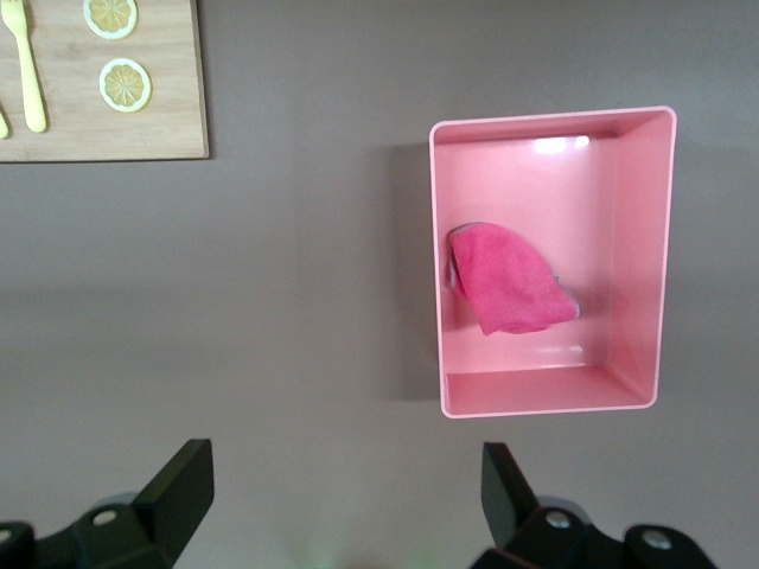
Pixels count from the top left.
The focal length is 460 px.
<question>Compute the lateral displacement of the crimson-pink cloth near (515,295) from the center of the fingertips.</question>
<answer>My estimate is 16.5 centimeters right.</answer>
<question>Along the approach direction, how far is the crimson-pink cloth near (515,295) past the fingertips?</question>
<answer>Looks like 36.0 centimeters.</answer>
